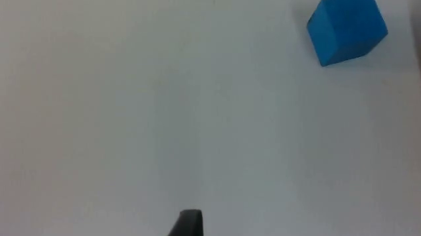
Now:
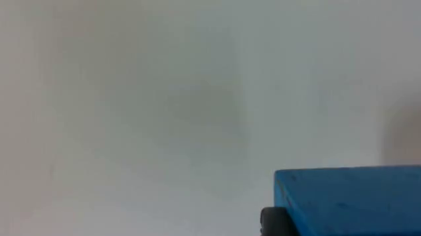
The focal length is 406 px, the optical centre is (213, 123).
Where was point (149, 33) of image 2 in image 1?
out of view
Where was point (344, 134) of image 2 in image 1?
[389, 5]
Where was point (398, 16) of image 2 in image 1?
out of view
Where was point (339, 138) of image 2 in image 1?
[386, 7]
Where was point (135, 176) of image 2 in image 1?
[267, 18]
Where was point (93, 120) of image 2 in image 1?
out of view
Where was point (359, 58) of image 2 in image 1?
out of view
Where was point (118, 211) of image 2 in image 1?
[256, 37]
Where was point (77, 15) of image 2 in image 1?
out of view
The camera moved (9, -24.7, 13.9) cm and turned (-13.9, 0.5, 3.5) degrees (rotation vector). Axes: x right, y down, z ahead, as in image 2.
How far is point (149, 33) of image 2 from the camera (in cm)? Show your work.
Same point in image 1: out of view, so can't triangulate
Depth: about 24.9 cm
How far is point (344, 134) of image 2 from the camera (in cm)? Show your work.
Same point in image 1: (389, 5)
Lens distortion: small
Without the rotation = (389, 5) rotated by (13.9, -0.5, -3.5) degrees = (393, -124)
Disparity in y = -124 - 134 = -258 px
Pixels from centre = -124 - 123 = -247 px
Depth = (focal length * move down - pixels from centre * move ahead) / disparity = (406 * (-24.7) - (-247) * 13.9) / (-258) = (-10028.2 - (-3433.3)) / (-258) = -6594.9 / (-258) = 25.6 cm
